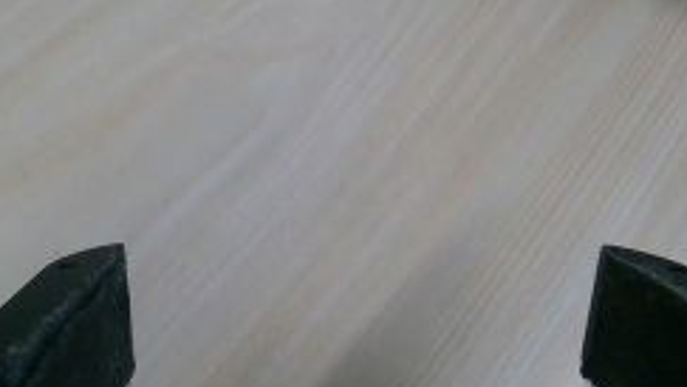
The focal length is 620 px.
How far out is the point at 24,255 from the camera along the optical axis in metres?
0.137

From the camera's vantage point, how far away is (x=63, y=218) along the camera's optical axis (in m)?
0.143

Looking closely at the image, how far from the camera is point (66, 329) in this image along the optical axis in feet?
0.232

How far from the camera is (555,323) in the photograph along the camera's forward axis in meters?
0.151

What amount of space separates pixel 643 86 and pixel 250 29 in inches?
4.64

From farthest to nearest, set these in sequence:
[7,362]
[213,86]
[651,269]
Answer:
[213,86]
[651,269]
[7,362]

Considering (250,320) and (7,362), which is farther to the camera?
(250,320)

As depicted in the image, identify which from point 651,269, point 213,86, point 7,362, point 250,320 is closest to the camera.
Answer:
point 7,362

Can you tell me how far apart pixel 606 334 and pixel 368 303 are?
0.208ft

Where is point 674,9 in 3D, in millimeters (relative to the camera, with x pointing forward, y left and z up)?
(210, -106, 59)

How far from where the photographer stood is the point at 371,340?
0.142 metres

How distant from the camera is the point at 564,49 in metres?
0.194

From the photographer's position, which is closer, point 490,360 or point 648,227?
point 490,360

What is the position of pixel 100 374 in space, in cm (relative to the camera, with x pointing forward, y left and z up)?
(8.0, 3.3, -2.5)

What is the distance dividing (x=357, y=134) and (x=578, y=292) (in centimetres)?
7.0

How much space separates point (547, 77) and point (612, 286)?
0.110 metres

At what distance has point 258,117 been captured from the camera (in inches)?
6.51

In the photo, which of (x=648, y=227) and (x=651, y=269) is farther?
(x=648, y=227)

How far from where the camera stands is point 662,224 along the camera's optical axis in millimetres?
169

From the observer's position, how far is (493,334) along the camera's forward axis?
0.147 metres

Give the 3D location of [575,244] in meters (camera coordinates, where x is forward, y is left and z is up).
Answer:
(0.162, -0.060, -0.014)

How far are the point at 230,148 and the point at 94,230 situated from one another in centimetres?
4.0

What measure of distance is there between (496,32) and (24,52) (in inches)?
5.34
